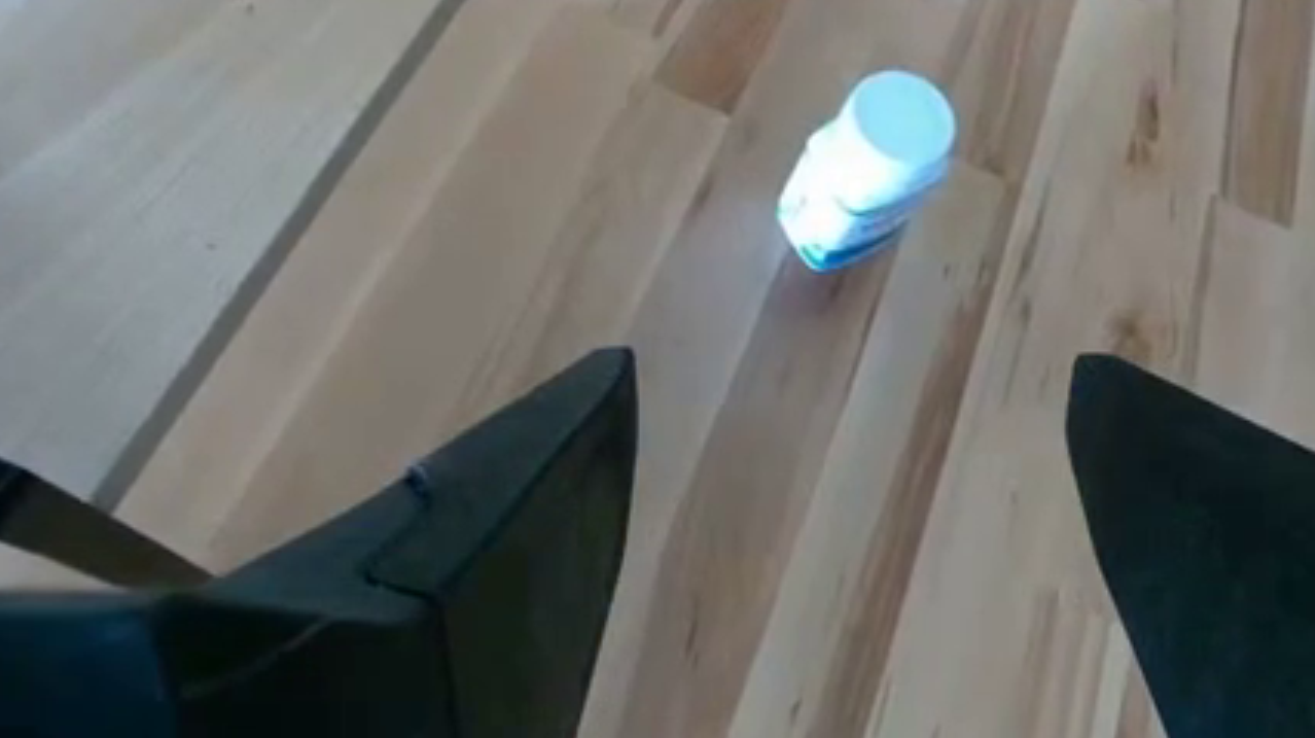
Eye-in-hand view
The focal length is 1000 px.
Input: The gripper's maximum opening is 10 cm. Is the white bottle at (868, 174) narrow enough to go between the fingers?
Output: yes
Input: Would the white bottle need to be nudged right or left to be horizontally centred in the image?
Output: left
